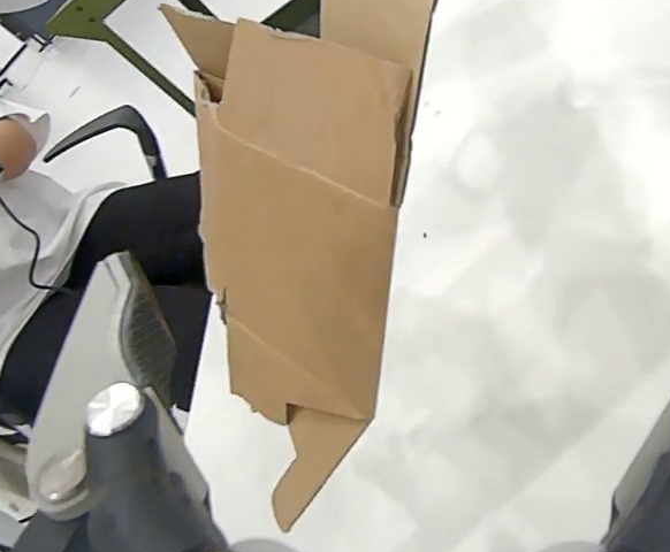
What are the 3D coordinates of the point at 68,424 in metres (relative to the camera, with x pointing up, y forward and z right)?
(-0.022, 0.096, -0.040)

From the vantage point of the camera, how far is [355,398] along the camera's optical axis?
7.60 inches

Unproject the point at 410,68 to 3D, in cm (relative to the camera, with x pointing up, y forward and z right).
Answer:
(5.4, 13.8, 1.9)

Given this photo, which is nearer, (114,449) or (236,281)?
(114,449)

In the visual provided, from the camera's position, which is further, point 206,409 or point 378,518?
point 206,409

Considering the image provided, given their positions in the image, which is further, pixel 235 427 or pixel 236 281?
pixel 235 427

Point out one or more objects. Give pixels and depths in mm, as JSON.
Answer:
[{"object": "carton", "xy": [305, 190], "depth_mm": 173}]

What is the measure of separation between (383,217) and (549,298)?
157 millimetres

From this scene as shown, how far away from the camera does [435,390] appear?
11.92 inches

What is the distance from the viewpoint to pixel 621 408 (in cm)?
22.5

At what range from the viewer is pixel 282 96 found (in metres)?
0.169

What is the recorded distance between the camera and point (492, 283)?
0.307m

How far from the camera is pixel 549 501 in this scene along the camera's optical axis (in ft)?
0.760

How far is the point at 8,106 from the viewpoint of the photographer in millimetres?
890

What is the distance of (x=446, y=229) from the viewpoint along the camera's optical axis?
1.162ft

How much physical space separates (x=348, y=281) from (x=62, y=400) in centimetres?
9.0

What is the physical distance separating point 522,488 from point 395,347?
4.67 inches

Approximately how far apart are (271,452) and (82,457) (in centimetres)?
29.7
